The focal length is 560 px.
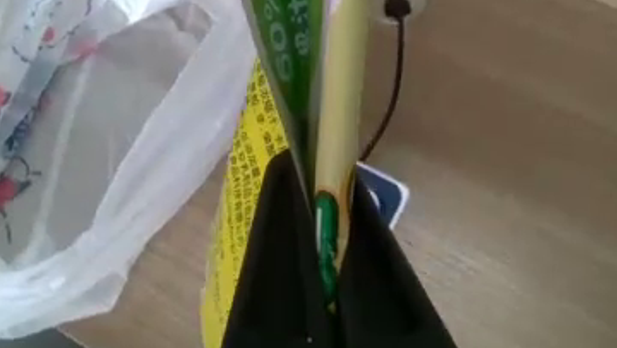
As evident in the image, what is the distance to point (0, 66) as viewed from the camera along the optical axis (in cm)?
43.9

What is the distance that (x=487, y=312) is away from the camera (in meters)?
0.44

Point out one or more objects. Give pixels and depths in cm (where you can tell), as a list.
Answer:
- bag [38,163]: 46.6 cm
- packet [287,9]
- scanner [386,198]

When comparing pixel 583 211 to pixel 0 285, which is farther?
pixel 583 211

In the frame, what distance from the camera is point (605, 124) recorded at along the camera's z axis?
0.50 m

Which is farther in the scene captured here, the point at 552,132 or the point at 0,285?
the point at 552,132

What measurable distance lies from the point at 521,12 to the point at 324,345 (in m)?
0.51

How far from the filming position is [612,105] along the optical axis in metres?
0.50

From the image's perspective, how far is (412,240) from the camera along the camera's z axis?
0.46 m

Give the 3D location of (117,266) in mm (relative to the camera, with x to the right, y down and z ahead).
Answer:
(-151, 73, 429)

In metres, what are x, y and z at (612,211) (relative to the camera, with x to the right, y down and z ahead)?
(0.243, 0.031, 0.473)

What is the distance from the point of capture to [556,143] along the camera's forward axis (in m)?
0.49

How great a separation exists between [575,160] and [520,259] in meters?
0.10

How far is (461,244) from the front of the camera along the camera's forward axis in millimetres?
457

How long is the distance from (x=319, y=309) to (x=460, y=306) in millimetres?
383

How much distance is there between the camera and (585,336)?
43.8 cm

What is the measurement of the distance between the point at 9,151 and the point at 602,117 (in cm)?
50.7
